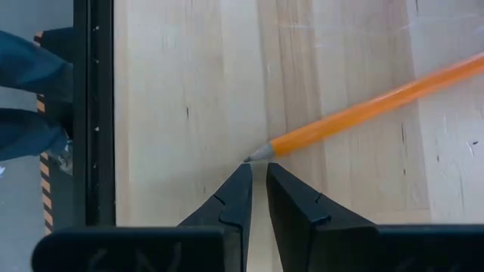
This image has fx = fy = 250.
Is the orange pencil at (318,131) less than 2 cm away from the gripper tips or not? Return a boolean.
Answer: false
